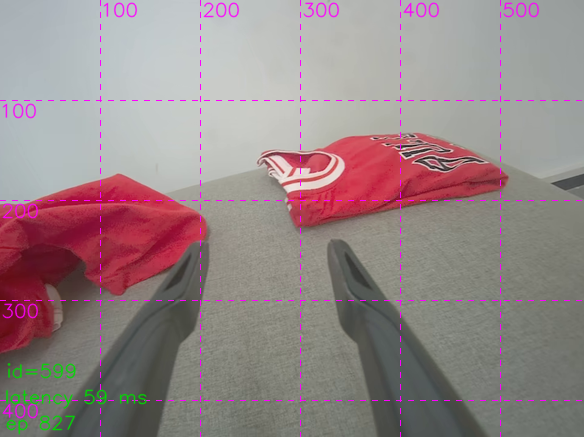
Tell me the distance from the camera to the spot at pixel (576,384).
146 mm
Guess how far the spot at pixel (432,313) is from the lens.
196 mm
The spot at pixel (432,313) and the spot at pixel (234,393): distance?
135 mm
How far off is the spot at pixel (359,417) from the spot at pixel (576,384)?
112 mm
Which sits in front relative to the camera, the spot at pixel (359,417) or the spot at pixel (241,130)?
the spot at pixel (359,417)
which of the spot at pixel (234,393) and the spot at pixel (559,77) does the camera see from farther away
the spot at pixel (559,77)
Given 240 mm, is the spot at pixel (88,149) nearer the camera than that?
no
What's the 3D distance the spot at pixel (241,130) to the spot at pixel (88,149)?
289 mm
